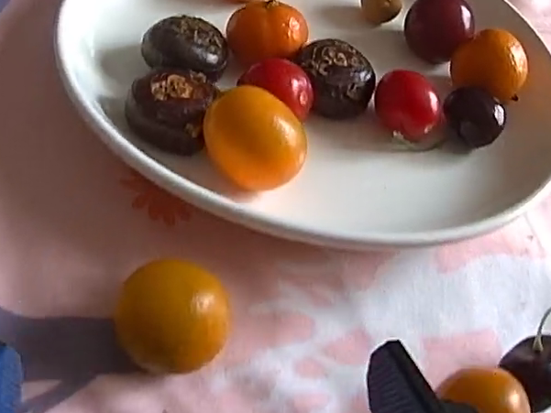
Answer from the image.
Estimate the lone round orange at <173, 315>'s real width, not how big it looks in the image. 3.6 centimetres
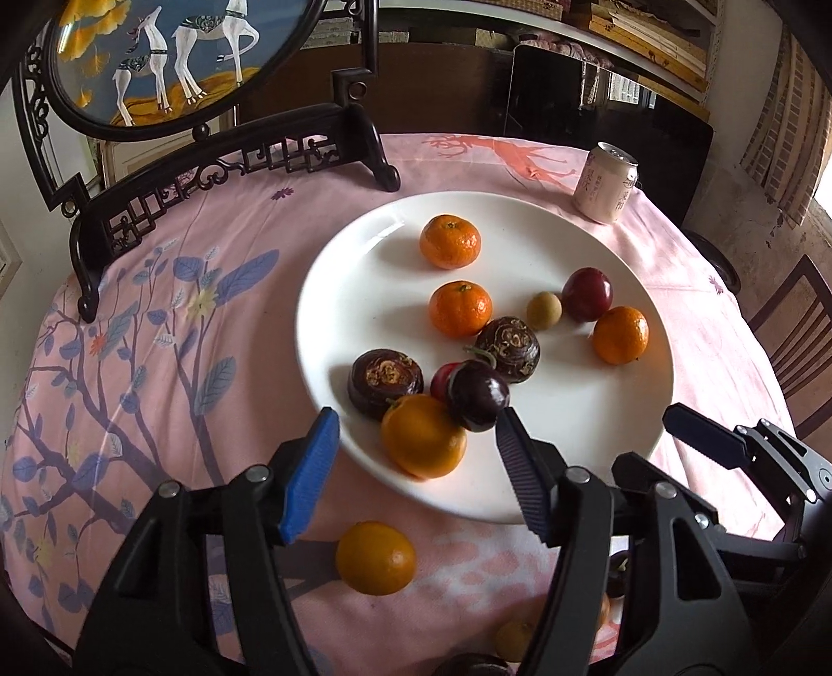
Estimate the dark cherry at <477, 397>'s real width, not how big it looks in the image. 2.6 centimetres
